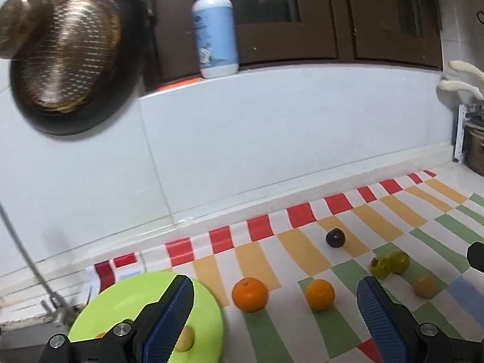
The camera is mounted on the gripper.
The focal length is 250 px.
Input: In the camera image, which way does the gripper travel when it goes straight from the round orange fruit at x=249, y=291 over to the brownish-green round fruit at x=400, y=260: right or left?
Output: right
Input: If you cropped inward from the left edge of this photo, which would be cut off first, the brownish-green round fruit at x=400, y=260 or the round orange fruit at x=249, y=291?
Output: the round orange fruit
